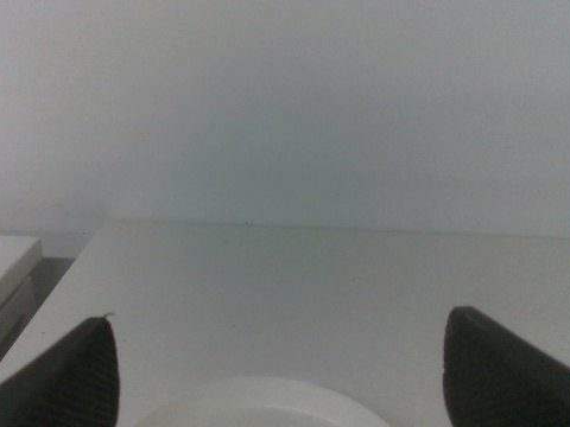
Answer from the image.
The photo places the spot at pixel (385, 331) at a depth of 466mm.
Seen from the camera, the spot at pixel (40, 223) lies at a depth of 650mm.
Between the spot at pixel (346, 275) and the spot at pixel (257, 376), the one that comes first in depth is the spot at pixel (257, 376).
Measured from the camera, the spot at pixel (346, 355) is 435mm away.
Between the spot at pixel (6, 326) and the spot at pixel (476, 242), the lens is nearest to the spot at pixel (6, 326).
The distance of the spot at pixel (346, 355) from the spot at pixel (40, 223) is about 422mm.
